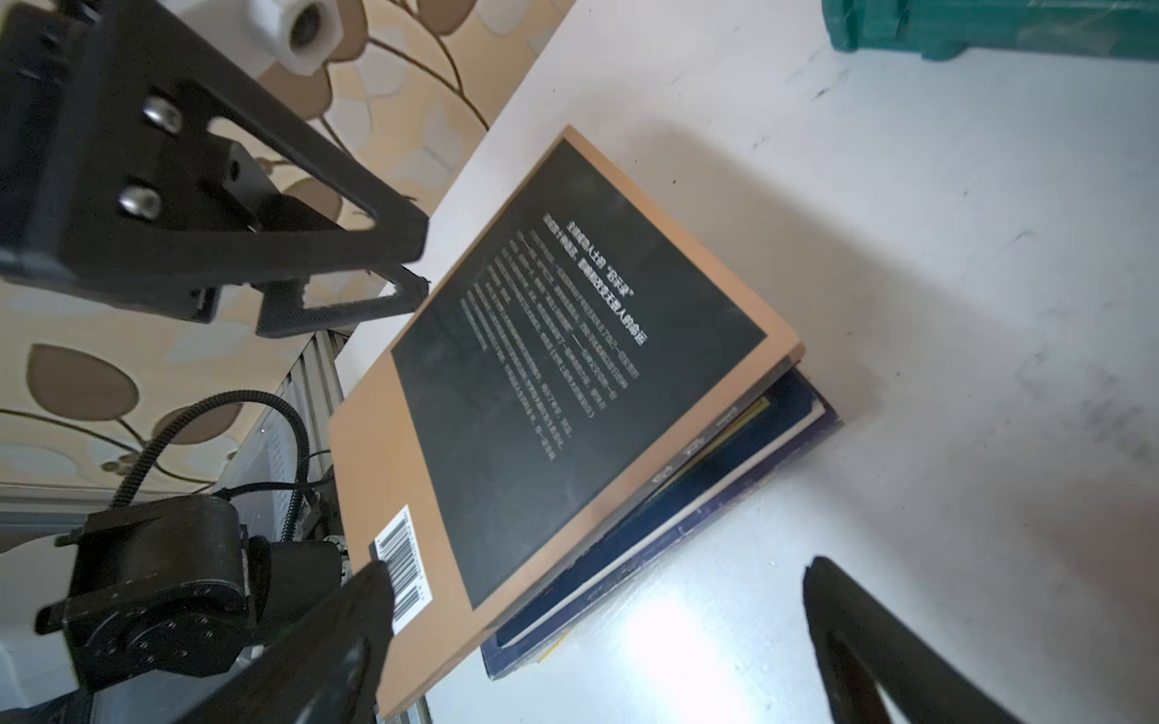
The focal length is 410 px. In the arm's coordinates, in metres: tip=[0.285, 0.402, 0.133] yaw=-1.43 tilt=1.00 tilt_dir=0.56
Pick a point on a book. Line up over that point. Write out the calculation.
Book: at (589, 345)
Where the gripper would land: (729, 568)
Gap right in the picture ≈ -0.019 m
Gap up in the picture ≈ 0.073 m
Picture right, in the arm's axes = (cos(yaw), sin(yaw)) = (cos(-1.43), sin(-1.43)) = (0.140, -0.990)
Picture up, in the arm's axes = (-sin(yaw), cos(yaw)) = (0.990, 0.140)
Move = gap right × picture right + gap up × picture up = -0.019 × (0.140, -0.990) + 0.073 × (0.990, 0.140) = (0.070, 0.029) m
New position = tip + move = (0.285, 0.402) + (0.070, 0.029) = (0.355, 0.431) m
Distance to move = √(0.070² + 0.029²) = 0.076 m
Lined up before moving (within 0.02 m)? 0.076 ≥ 0.02, so no
